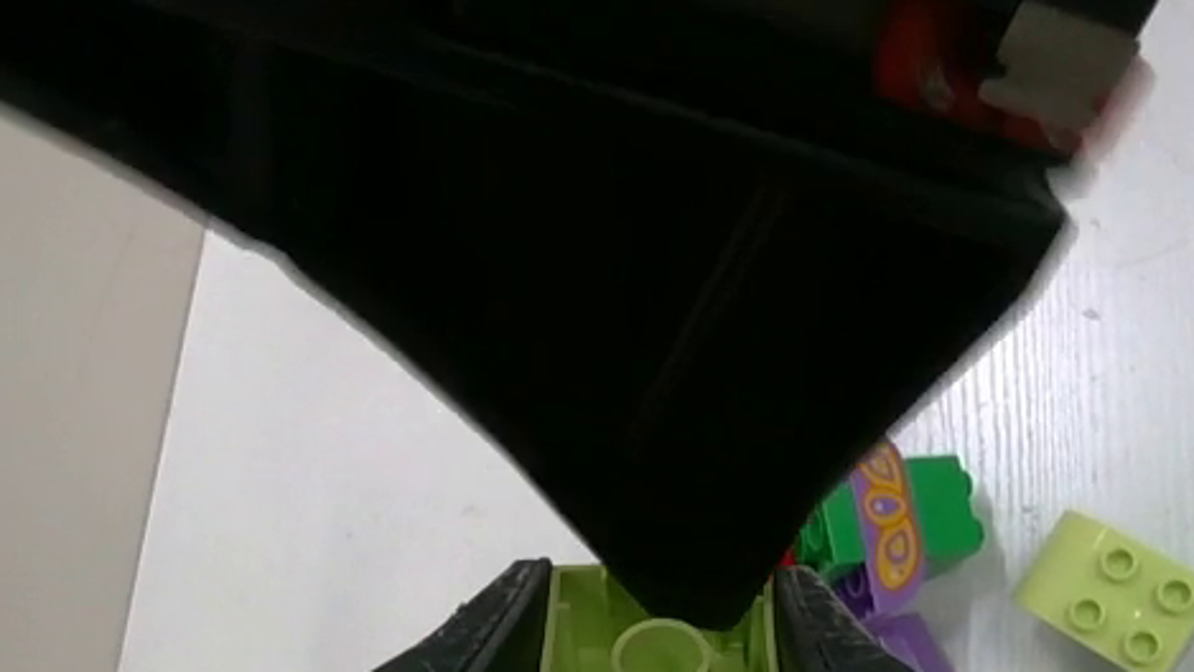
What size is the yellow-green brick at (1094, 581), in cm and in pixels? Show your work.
Physical span: about 4.6 cm
Edges: (1041, 549), (1189, 639)
Apparent span = sqrt((1189 - 1041)^2 + (639 - 549)^2) = 173 px
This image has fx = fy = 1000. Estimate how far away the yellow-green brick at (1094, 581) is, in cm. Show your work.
Depth = focal length * physical span / apparent span = 1000 * 4.6 / 173 = 26.6 cm
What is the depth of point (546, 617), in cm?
13.4
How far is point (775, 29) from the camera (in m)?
0.07
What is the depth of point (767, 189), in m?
0.08
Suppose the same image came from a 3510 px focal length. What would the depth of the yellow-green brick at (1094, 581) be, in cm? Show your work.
Depth = focal length * physical span / apparent span = 3510 * 4.6 / 173 = 93.3 cm
